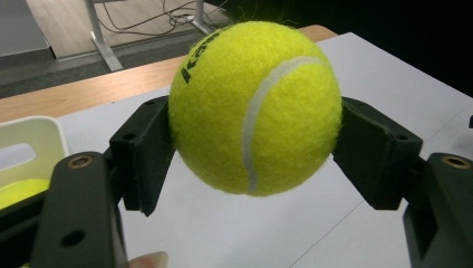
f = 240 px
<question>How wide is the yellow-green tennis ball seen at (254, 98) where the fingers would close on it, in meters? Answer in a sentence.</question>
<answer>The width across the yellow-green tennis ball seen at (254, 98) works out to 0.07 meters.</answer>
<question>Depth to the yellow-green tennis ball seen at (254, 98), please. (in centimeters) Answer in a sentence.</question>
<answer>The range from the camera to the yellow-green tennis ball seen at (254, 98) is 8 centimeters.</answer>
